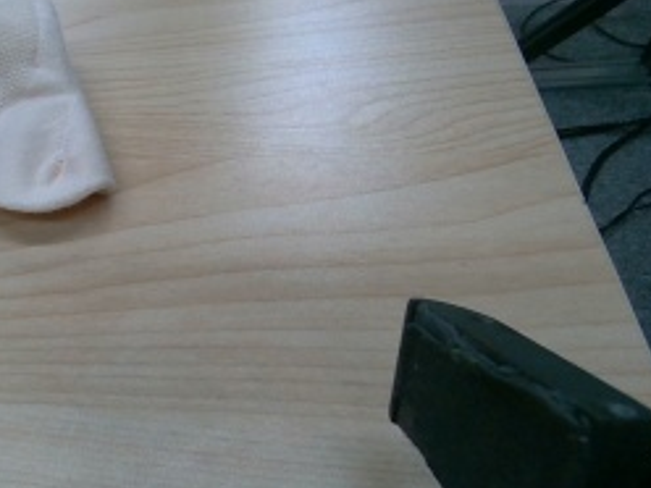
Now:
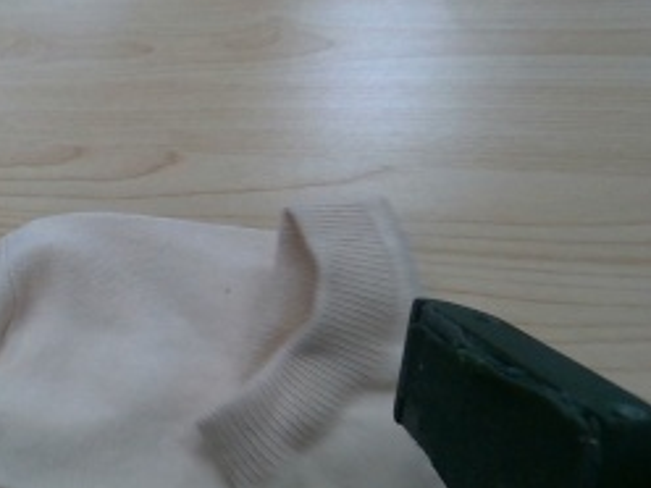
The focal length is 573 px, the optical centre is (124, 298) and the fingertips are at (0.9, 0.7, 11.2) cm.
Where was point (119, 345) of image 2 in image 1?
out of view
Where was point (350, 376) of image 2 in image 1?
[7, 88]
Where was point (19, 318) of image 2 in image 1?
out of view
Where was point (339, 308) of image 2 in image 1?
out of view
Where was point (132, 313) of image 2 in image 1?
out of view
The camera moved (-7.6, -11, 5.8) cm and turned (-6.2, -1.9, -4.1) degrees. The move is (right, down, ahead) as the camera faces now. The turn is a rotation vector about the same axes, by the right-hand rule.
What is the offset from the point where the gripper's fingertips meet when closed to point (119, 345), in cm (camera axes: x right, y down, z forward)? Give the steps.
Same point in image 1: out of view, so can't triangulate
Depth by eye ≈ 15.5 cm
Right of the camera = (x − centre x) × depth ÷ focal length = (119 − 124) × 15.5 ÷ 573 = -0.1 cm
Down from the camera = (y − centre y) × depth ÷ focal length = (345 − 298) × 15.5 ÷ 573 = 1.3 cm
From the fingertips = (right, down, depth) − fingertips = (-0.1, 1.3, 15.5) − (0.9, 0.7, 11.2) = (-1.0, 0.6, 4.3) cm
Between the fingers? no
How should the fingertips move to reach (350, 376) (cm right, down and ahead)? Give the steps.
Same point in image 1: (7, 88)
Lens distortion: small
With the camera's turn undone = (7, 88) rotated by (6.2, 1.9, 4.1) degrees = (40, 8)
Shift in y = 8 − 376 = -368 px
Pixels from centre = 8 − 298 = -290 px
Depth = (focal length × move down − pixels from centre × move ahead) ÷ shift = (573 × (-11) − (-290) × 5.8) ÷ (-368) = (-6303 − (-1682)) ÷ (-368) = -4621 ÷ (-368) = 12.6 cm
Right of the camera = (x − centre x) × depth ÷ focal length = (350 − 124) × 12.6 ÷ 573 = 5.0 cm
Down from the camera = (y − centre y) × depth ÷ focal length = (376 − 298) × 12.6 ÷ 573 = 1.7 cm
From the fingertips = (right, down, depth) − fingertips = (5.0, 1.7, 12.6) − (0.9, 0.7, 11.2) = (4.1, 1.0, 1.4) cm
Between the fingers? maybe
